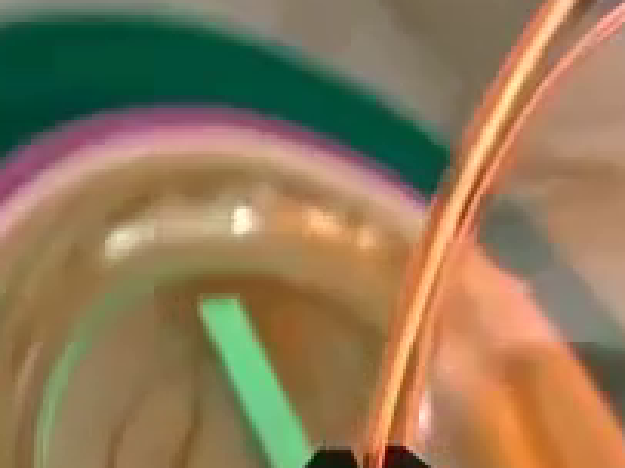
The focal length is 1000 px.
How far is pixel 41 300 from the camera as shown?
0.175 meters

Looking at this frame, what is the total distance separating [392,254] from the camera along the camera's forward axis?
236 millimetres

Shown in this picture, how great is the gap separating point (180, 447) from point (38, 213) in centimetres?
5.1

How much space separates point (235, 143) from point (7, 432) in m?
0.078

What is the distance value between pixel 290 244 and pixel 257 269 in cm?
1.0

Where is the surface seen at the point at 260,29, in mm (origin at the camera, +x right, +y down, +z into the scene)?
(-18, -67, 332)

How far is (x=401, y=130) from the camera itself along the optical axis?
26.4 centimetres

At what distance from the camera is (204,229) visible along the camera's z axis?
205 millimetres

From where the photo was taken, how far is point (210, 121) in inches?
8.27

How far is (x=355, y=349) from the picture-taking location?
226mm

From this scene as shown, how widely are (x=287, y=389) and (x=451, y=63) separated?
22.9cm

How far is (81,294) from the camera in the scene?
7.19 inches

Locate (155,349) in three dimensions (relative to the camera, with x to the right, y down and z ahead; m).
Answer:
(-0.031, 0.023, 0.193)

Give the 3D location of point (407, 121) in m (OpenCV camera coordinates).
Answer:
(0.025, -0.029, 0.265)

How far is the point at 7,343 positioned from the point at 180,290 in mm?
43

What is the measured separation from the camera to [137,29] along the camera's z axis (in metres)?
0.211

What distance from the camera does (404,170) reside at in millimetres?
261

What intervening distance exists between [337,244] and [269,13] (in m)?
0.140
